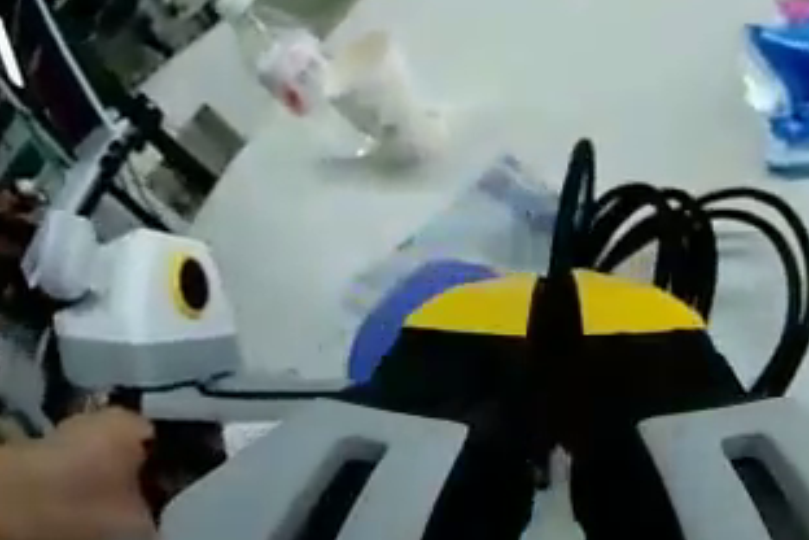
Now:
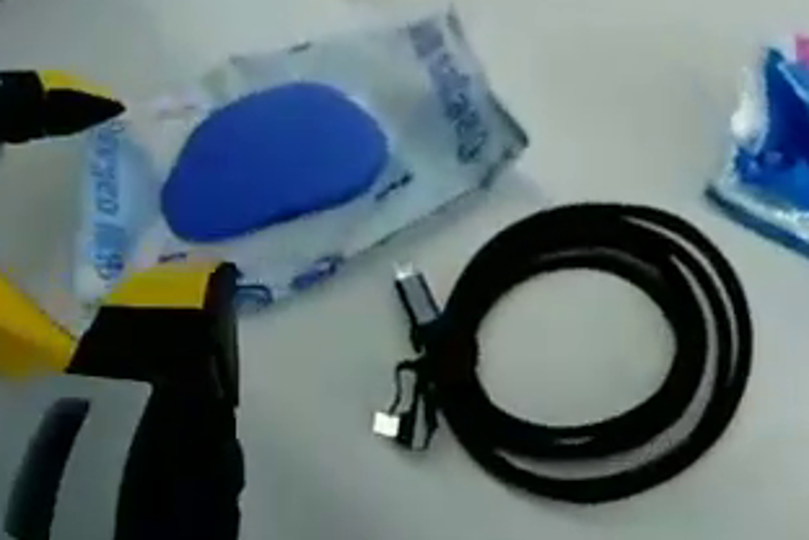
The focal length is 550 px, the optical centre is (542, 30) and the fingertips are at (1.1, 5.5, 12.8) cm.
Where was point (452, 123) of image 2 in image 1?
[541, 234]
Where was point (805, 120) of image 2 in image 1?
out of view
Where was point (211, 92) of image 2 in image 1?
[352, 311]
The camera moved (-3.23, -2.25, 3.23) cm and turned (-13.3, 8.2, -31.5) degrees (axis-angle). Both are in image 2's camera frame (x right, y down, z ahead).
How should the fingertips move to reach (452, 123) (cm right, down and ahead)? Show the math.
Match in image 1: (541, 234)
Lens distortion: too large to triangulate
Estimated depth ≈ 22.1 cm
Right of the camera = (x - centre x) × depth / focal length = (452 - 542) × 22.1 / 550 = -3.6 cm
Down from the camera = (y - centre y) × depth / focal length = (123 - 30) × 22.1 / 550 = 3.7 cm
From the fingertips = (right, down, depth) - fingertips = (-3.6, 3.7, 22.1) - (1.1, 5.5, 12.8) = (-4.7, -1.8, 9.3) cm
If I closed now, would that point be between the fingertips? no
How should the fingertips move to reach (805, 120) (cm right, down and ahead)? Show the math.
Match in image 1: out of view, so can't triangulate
Estimated depth ≈ 20.7 cm
Right of the camera ≈ 10.9 cm
Down from the camera ≈ 3.7 cm
From the fingertips = (right, down, depth) - fingertips = (10.9, 3.7, 20.7) - (1.1, 5.5, 12.8) = (9.8, -1.8, 7.9) cm
If I closed now, would that point be between the fingertips? no
